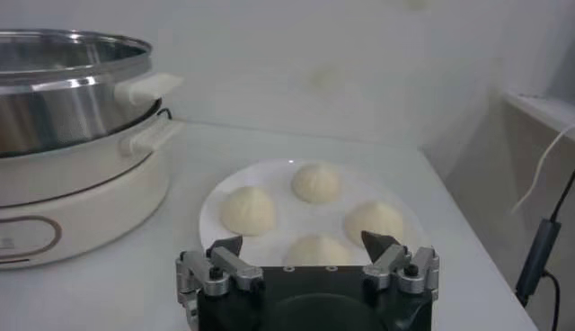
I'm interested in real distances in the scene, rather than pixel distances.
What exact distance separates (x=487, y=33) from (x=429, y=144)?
0.25 metres

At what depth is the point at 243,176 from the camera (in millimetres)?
499

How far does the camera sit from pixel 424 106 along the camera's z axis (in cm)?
67.0

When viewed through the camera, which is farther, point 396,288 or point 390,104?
point 390,104

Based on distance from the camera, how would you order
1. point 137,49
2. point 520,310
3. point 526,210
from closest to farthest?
point 520,310 < point 137,49 < point 526,210

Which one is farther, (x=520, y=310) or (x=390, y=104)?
(x=390, y=104)

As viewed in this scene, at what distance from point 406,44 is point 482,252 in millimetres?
424

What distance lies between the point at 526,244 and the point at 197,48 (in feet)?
3.29

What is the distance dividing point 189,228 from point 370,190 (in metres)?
0.30

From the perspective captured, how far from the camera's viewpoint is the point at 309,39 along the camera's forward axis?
2.040 ft

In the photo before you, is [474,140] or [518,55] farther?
[474,140]

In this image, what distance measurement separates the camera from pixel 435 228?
18.31 inches

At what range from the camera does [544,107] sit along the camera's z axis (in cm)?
54.4

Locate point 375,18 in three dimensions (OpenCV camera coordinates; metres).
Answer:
(0.173, -0.306, 0.591)

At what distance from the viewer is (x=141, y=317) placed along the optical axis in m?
0.31

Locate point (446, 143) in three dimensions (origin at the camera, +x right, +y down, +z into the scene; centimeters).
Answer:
(37.8, -6.6, 70.8)

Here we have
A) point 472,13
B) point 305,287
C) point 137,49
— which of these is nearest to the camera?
point 305,287

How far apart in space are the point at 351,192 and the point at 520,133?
475mm

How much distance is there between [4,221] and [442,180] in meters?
0.82

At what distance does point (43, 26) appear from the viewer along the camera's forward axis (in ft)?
2.12

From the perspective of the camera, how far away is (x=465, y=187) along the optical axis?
76.0cm

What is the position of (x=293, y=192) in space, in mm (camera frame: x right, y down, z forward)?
(6, 37, 504)

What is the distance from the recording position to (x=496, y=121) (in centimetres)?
67.1
